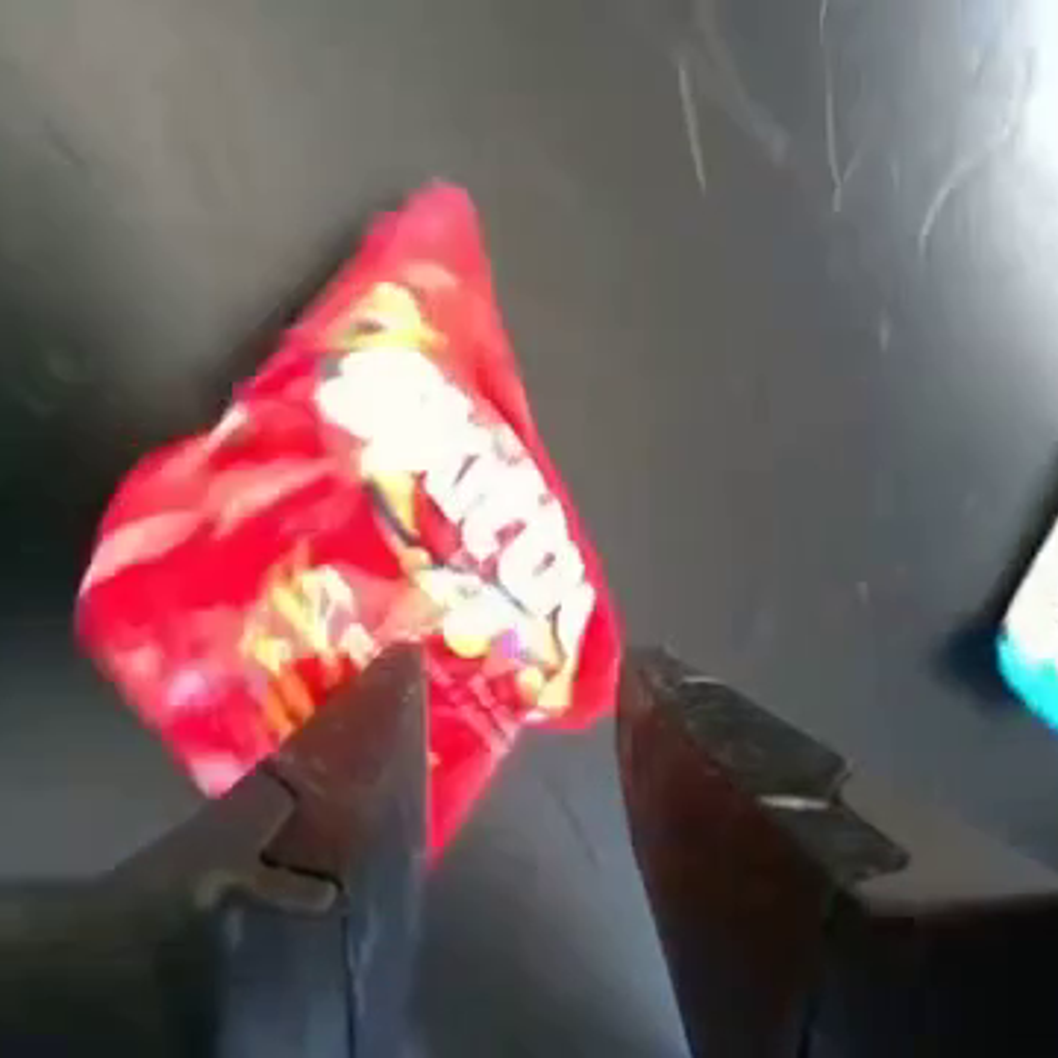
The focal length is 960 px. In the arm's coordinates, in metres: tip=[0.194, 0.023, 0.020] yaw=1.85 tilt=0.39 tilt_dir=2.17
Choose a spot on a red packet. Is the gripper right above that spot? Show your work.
Red packet: at (360, 559)
Going straight down, the gripper lands at: (503, 664)
Error right in the picture ≈ -0.016 m
Error up in the picture ≈ 0.013 m
Picture right, in the arm's axes = (cos(yaw), sin(yaw)) = (cos(1.85), sin(1.85)) = (-0.276, 0.961)
Picture up, in the arm's axes = (-sin(yaw), cos(yaw)) = (-0.961, -0.276)
Move = error right · picture right + error up · picture up = -0.016 · (-0.276, 0.961) + 0.013 · (-0.961, -0.276) = (-0.008, -0.019) m
New position = tip + move = (0.194, 0.023) + (-0.008, -0.019) = (0.186, 0.004) m
Length of the move = √((-0.008)² + (-0.019)²) = 0.021 m
Lined up (within 0.02 m)? 0.021 ≥ 0.02, so no
